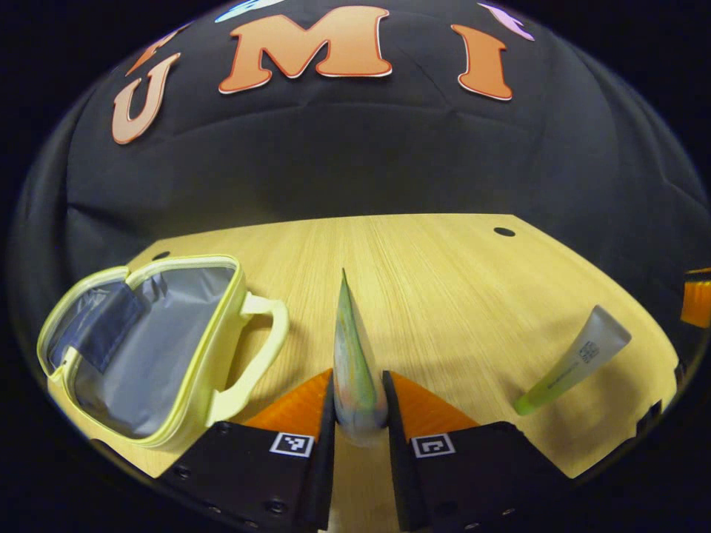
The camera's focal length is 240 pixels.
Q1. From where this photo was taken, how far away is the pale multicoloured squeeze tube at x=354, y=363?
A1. 4.1 inches

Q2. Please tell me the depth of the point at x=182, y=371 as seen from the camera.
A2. 7.0 inches

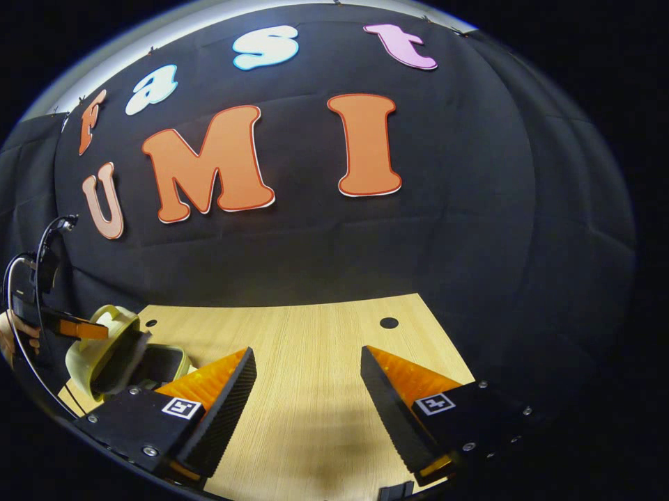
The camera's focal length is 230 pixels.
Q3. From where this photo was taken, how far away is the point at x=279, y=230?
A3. 21.3 inches

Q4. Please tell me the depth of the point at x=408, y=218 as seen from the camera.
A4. 21.6 inches

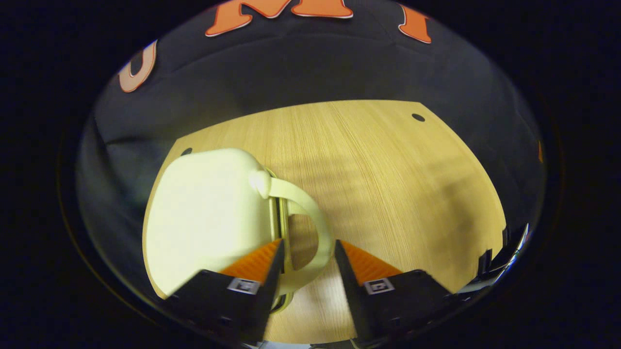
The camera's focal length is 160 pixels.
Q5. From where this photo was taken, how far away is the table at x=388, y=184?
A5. 11.2 inches

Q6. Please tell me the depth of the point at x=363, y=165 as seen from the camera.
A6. 12.6 inches

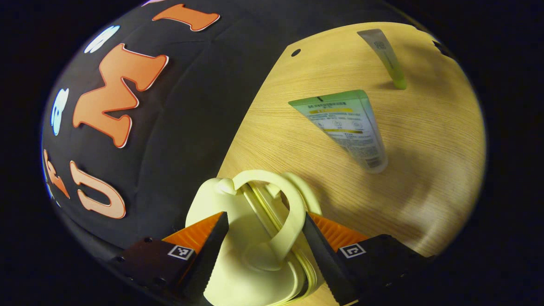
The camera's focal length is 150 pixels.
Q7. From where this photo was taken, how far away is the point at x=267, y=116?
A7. 20.1 inches

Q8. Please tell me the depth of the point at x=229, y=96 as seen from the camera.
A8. 21.7 inches

